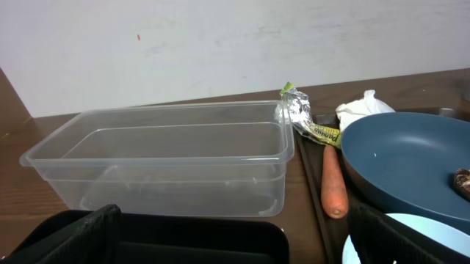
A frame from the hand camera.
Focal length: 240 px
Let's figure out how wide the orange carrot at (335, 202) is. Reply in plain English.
A grasp on the orange carrot at (335, 202) requires a jaw opening of about 2.6 cm.
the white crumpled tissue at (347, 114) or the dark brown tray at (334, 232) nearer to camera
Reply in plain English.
Of the two, the white crumpled tissue at (347, 114) and the dark brown tray at (334, 232), the one nearest the camera is the dark brown tray.
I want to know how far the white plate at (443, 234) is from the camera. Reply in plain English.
Judging by eye, the white plate at (443, 234) is 19.8 cm from the camera.
